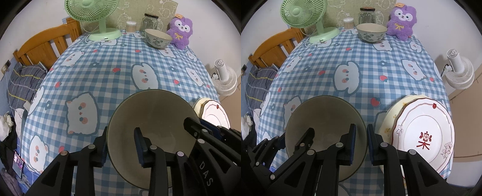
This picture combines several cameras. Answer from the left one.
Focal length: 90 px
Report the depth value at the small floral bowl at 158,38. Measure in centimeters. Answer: 25.6cm
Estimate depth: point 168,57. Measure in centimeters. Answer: 30.0cm
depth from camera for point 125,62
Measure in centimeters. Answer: 26.9cm
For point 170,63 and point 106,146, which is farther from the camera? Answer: Point 170,63
